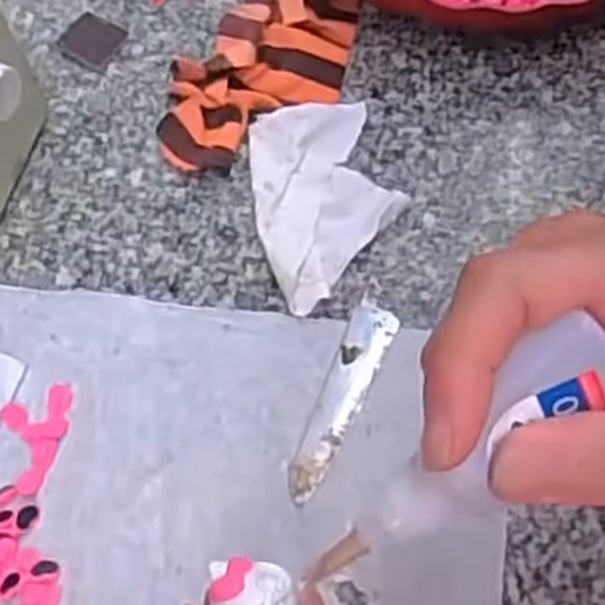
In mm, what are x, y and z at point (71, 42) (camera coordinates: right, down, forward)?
(-126, -142, 513)

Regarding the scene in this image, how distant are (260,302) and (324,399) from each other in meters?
0.06

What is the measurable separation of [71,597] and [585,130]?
0.33 m

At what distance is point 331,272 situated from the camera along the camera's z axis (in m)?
0.44

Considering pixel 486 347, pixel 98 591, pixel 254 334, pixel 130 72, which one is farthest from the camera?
pixel 130 72

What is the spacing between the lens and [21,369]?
0.43 metres

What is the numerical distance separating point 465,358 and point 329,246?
25.2 cm

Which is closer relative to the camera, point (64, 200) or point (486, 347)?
point (486, 347)

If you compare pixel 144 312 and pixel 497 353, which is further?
pixel 144 312

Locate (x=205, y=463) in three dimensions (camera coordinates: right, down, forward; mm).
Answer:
(-41, 69, 412)

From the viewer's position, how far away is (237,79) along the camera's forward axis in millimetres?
483

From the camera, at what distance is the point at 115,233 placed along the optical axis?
46.3 cm

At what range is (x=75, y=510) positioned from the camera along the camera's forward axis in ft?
1.34

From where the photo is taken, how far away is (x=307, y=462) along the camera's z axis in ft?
1.34

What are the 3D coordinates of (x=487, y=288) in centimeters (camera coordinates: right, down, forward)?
(4.0, -0.3, 20.0)

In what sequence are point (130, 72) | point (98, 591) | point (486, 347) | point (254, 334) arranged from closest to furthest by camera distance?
1. point (486, 347)
2. point (98, 591)
3. point (254, 334)
4. point (130, 72)

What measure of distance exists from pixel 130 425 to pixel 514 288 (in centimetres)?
26.1

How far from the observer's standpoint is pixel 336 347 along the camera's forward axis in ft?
1.41

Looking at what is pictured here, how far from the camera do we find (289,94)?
485 millimetres

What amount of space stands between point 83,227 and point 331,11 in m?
0.18

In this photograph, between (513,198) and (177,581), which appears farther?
(513,198)

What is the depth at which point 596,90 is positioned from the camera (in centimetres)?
48.3

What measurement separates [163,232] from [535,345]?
0.940 feet
